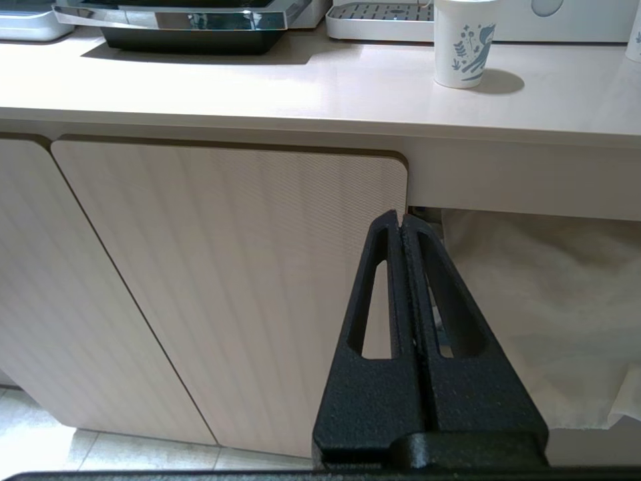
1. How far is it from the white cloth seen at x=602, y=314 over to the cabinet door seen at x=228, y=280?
About 59.7 cm
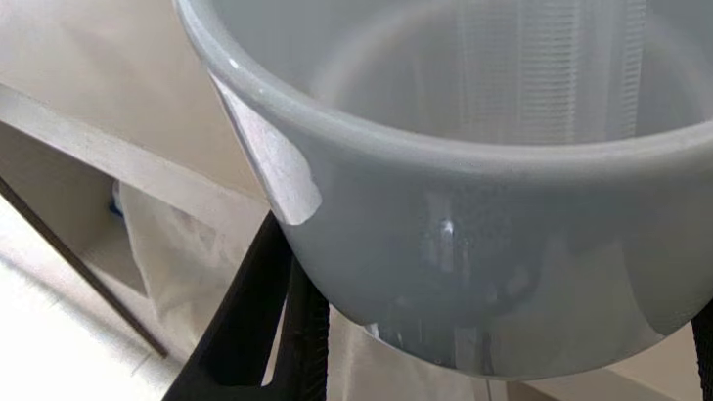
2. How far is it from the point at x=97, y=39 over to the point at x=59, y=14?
About 7.8 cm
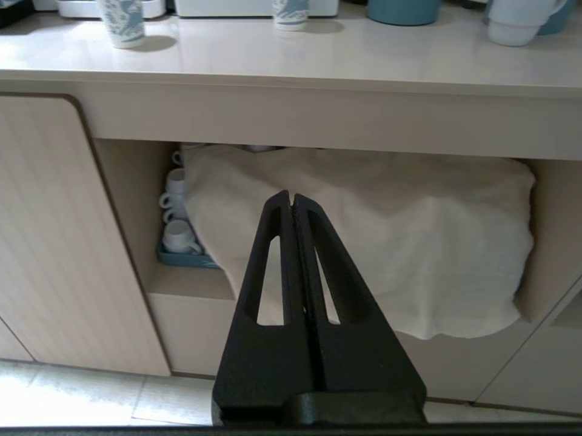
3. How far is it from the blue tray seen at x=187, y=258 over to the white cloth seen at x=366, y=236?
About 39.8 cm
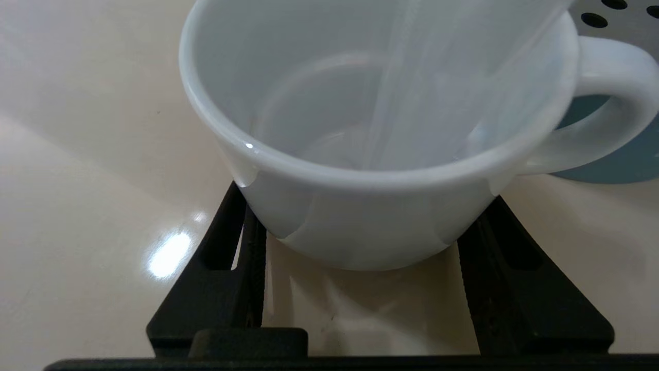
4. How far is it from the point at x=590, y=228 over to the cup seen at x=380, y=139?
About 9.2 cm
